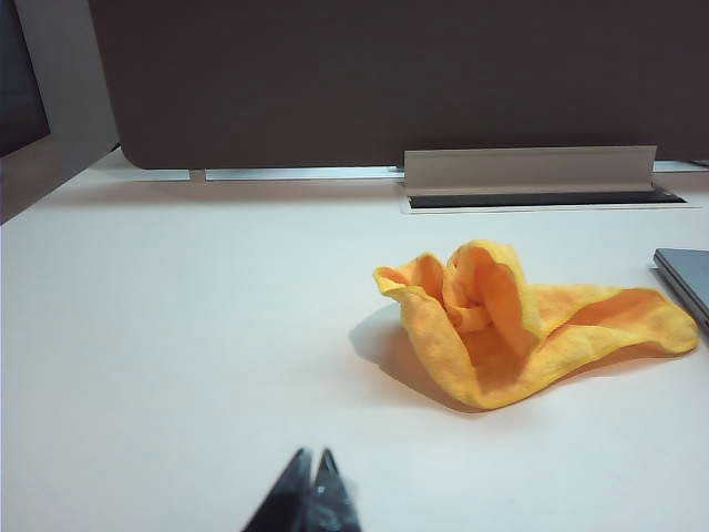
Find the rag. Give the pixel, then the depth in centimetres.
column 510, row 321, 35.7 centimeters
